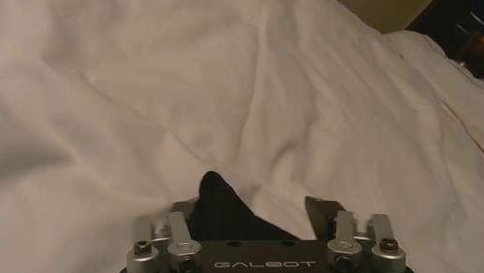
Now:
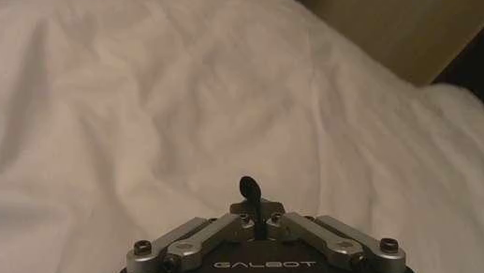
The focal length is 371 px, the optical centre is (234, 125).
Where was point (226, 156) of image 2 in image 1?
[142, 55]
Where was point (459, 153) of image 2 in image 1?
[413, 89]
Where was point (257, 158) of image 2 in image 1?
[181, 61]
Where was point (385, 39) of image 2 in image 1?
out of view
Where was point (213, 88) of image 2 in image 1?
out of view
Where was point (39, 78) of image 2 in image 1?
out of view
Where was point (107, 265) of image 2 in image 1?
out of view
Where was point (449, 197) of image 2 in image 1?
[397, 126]
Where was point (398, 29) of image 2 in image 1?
out of view
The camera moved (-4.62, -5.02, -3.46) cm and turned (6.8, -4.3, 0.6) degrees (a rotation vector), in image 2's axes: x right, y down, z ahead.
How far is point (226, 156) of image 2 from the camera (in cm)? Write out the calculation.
Same point in image 1: (142, 55)
Lens distortion: small
Without the rotation = (142, 55) rotated by (-6.8, 4.3, -0.6) degrees = (172, 101)
Parallax in y = 101 − 156 = -55 px
Pixels from centre = 101 − 125 = -24 px
Depth = (focal length × move down − pixels from centre × move ahead) / parallax = (371 × (-5.02) − (-24) × (-3.46)) / (-55) = (-1862.42 − 83.04) / (-55) = -1945.46 / (-55) = 35.4 cm
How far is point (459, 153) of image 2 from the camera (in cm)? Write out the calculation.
Same point in image 1: (413, 89)
Lens distortion: small
Without the rotation = (413, 89) rotated by (-6.8, 4.3, -0.6) degrees = (448, 131)
Parallax in y = 131 − 153 = -22 px
Pixels from centre = 131 − 125 = 6 px
Depth = (focal length × move down − pixels from centre × move ahead) / parallax = (371 × (-5.02) − 6 × (-3.46)) / (-22) = (-1862.42 − (-20.76)) / (-22) = -1841.66 / (-22) = 83.7 cm
